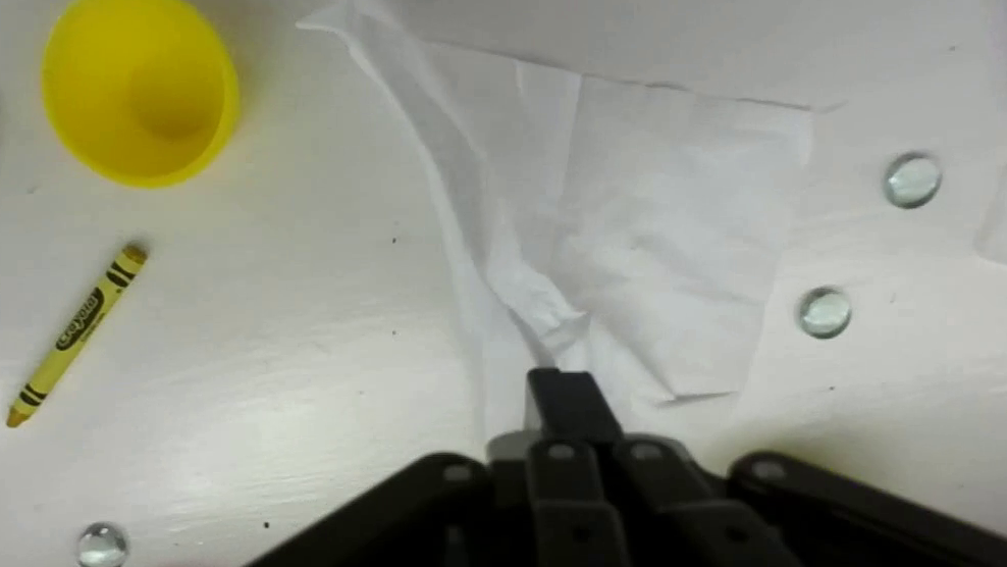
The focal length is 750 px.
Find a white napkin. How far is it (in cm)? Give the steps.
Pixel: (617, 186)
Edges: (481, 377), (559, 69)
Size in pixels = sqrt((559 - 481)**2 + (377 - 69)**2) = 318 px
True size ~ 11.6 cm
Distance from the camera = focal length * true size / size in pixels = 750 * 11.6 / 318 = 27.4 cm
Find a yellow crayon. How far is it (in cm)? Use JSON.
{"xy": [127, 262], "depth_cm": 27.1}
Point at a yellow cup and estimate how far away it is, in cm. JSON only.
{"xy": [137, 73], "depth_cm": 25.8}
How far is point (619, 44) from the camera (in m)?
0.259
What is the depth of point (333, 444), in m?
0.297
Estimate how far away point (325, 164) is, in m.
0.269
